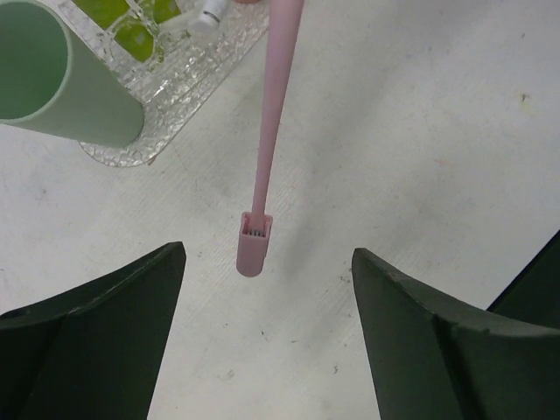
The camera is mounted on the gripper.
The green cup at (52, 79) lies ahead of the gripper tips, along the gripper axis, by 20.0 cm.
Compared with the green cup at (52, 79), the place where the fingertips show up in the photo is lower.
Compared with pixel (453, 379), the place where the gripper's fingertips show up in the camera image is higher.
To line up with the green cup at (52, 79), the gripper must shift left.
